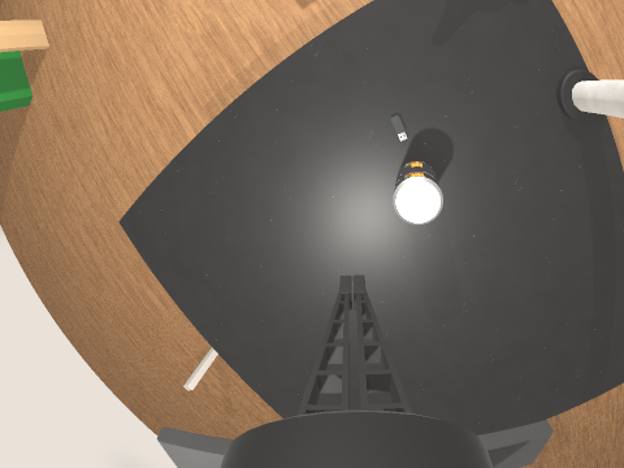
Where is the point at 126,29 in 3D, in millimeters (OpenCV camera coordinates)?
(-1129, -1177, 1399)

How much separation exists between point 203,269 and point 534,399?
0.894 m

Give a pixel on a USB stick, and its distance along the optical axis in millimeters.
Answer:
[398, 128], 465 millimeters

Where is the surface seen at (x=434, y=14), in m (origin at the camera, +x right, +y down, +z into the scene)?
(0.177, -0.339, 0.384)

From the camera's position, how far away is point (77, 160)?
1889 millimetres

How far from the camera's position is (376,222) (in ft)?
1.794

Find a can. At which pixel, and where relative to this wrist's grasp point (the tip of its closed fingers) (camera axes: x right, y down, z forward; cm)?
(417, 194), offset (11.0, -7.9, 20.4)

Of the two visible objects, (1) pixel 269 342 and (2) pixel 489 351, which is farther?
(1) pixel 269 342

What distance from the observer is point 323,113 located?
49.9cm

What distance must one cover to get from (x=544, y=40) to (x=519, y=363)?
2.164ft

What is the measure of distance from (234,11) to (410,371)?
1587mm

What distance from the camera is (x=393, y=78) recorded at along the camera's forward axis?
44.5cm

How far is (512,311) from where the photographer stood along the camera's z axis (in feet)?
1.747

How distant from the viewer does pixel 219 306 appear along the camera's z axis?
0.742 metres

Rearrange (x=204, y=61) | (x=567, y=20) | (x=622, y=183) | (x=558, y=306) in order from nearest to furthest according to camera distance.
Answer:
(x=622, y=183) < (x=558, y=306) < (x=567, y=20) < (x=204, y=61)

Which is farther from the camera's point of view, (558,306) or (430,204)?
(558,306)

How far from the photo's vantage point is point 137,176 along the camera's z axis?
175.1 cm

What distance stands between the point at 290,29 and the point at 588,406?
3077mm

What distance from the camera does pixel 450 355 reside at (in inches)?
24.18
